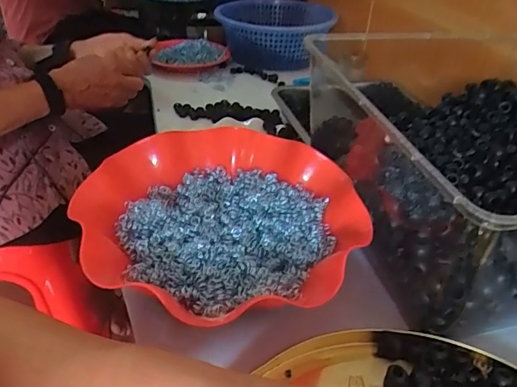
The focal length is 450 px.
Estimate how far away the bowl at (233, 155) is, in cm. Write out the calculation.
Edges: (67, 214), (369, 214)
True size ≈ 25.9 cm
Apparent size = 369 − 67 = 302 px
Depth = focal length × true size ÷ apparent size = 450 × 25.9 ÷ 302 = 38.6 cm
